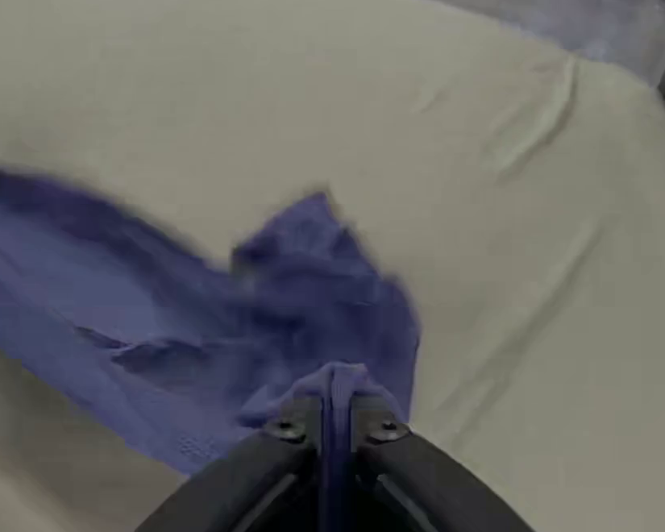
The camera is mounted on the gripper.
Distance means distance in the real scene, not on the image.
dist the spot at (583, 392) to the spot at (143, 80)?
~69.7 centimeters
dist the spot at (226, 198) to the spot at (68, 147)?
~22.6 centimeters
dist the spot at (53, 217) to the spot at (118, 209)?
~7.4 centimeters
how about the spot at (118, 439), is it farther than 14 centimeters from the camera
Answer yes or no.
yes
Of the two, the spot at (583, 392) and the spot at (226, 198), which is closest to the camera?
The spot at (583, 392) is closer to the camera.
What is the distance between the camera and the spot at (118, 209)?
It's about 44.9 centimeters away.
